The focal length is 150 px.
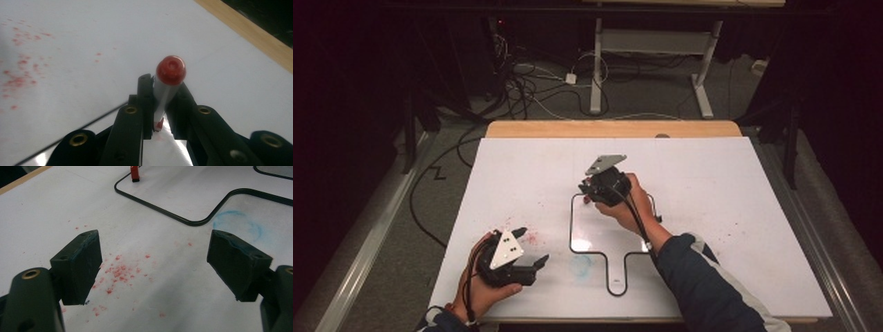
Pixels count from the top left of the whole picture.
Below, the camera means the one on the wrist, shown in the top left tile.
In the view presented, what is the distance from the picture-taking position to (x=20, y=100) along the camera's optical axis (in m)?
0.161

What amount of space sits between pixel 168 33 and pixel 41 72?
18.9 cm

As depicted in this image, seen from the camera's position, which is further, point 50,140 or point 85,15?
point 85,15

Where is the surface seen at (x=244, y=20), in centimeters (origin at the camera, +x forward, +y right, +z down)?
(32.5, 21.4, -13.5)

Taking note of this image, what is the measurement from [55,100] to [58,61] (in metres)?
0.055

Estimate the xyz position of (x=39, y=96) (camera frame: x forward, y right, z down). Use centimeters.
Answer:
(16.6, -11.8, 1.5)

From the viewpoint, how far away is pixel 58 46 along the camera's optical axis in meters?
0.205

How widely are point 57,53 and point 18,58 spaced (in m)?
0.044

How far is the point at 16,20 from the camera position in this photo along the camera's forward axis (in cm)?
22.0

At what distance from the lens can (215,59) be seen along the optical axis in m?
0.228

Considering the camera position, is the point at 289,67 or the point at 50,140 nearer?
the point at 50,140

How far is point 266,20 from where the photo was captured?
52.95 inches

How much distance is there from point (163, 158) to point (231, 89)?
0.131 m

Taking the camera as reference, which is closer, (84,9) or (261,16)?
(84,9)

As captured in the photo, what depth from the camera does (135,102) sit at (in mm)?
88

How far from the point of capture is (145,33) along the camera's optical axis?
0.241 meters

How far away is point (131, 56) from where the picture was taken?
0.694 ft
